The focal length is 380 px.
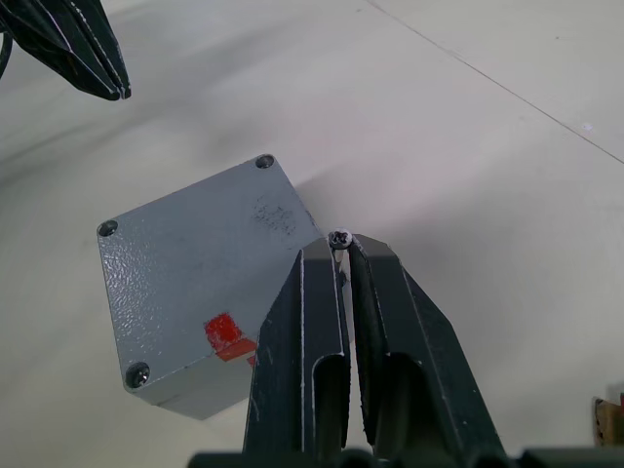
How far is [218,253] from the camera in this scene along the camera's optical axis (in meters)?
0.14

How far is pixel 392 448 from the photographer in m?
0.07

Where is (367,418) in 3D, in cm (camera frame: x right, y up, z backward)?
(1.0, -3.6, -7.1)

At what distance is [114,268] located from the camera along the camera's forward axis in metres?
0.14

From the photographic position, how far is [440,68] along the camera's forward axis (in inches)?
11.28

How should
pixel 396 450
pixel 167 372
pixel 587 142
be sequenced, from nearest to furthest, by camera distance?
pixel 396 450 → pixel 167 372 → pixel 587 142

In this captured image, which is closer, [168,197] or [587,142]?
[168,197]

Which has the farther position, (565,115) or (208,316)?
(565,115)

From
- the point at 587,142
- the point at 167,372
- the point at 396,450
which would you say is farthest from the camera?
the point at 587,142

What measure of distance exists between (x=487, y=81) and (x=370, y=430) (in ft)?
0.90

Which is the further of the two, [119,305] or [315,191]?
[315,191]

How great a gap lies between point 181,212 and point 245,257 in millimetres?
35

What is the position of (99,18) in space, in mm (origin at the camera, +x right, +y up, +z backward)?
(-80, 80, -142)

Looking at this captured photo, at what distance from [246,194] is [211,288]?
0.132ft

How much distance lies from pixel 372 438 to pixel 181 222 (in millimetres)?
105

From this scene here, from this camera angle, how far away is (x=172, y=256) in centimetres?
13.7

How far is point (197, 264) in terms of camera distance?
134 mm

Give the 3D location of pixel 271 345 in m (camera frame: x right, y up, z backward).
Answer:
(-0.007, -0.019, -0.064)

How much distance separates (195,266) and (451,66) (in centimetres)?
25.2

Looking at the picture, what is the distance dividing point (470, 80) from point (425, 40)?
0.06 meters

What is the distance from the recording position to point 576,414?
14.8 centimetres

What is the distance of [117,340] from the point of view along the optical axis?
0.397 feet

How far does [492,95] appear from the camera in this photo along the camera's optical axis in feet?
0.87
